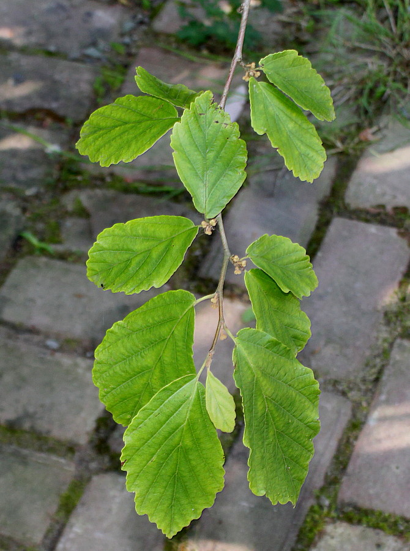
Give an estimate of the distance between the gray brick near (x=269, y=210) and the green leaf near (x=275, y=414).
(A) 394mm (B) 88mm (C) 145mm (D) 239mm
A
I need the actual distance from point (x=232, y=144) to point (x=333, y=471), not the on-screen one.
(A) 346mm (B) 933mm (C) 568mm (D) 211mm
A
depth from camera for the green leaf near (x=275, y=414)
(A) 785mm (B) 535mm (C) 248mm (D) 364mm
B
